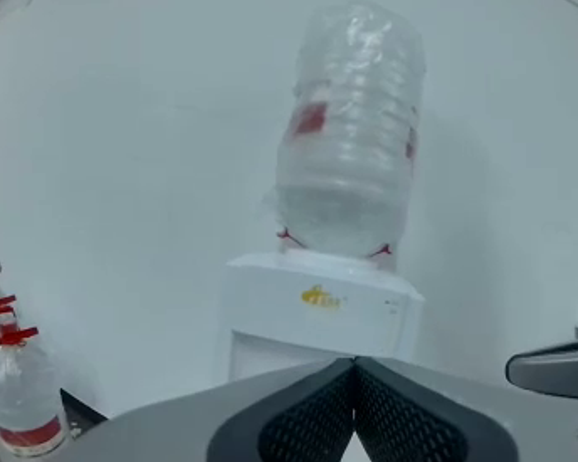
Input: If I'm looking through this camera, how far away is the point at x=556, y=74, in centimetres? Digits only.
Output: 48.7
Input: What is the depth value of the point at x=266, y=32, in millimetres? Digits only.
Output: 690
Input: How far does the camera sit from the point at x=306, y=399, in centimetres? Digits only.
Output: 6.9
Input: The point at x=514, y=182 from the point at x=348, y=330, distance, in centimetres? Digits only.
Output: 65.4
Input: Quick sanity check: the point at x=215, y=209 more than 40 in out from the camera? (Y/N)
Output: N
